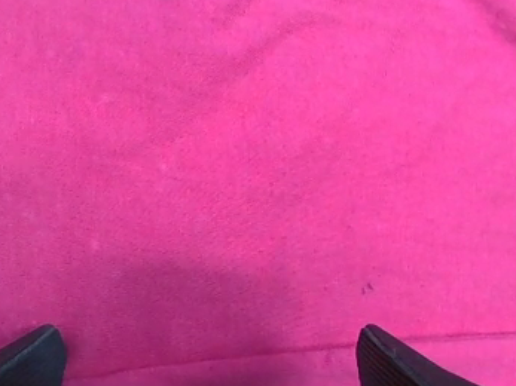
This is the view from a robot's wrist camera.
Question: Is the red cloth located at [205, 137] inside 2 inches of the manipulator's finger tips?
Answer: no

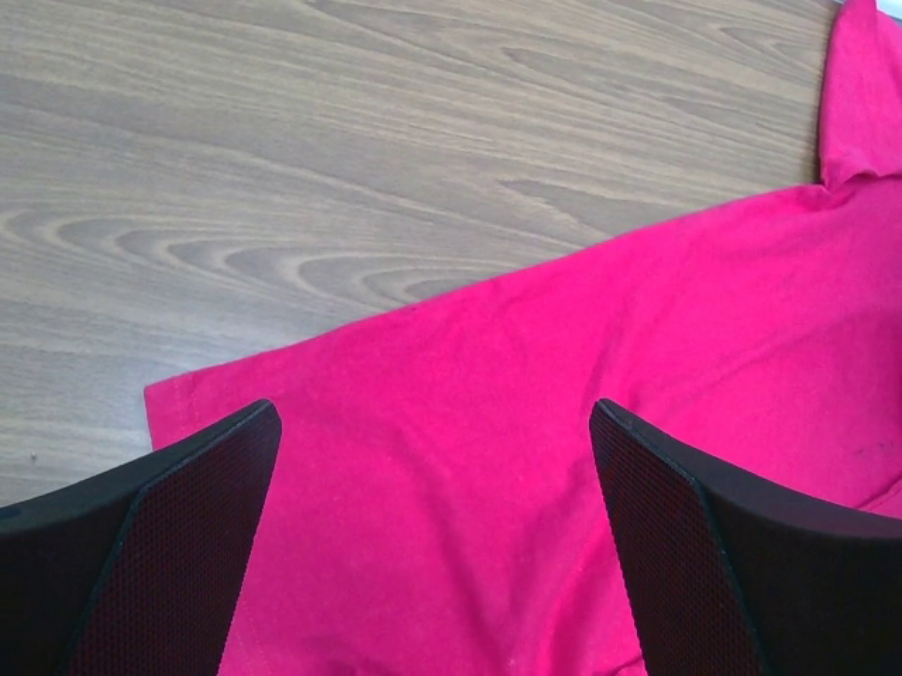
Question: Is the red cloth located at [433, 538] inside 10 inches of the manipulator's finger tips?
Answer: yes

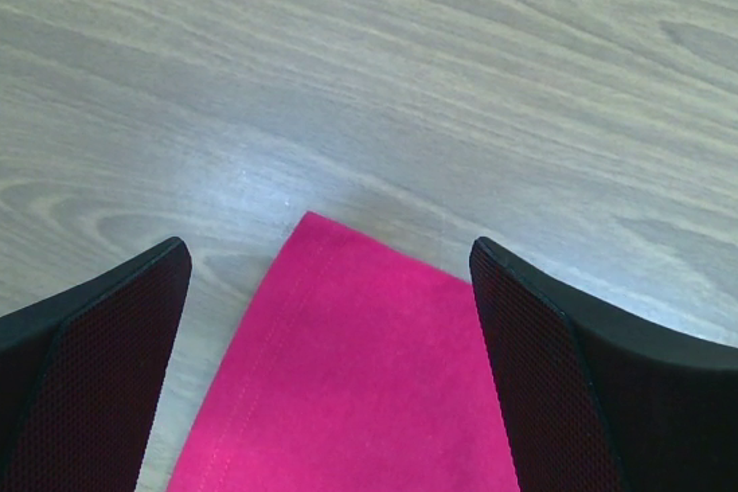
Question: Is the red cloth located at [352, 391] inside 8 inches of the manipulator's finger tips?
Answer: yes

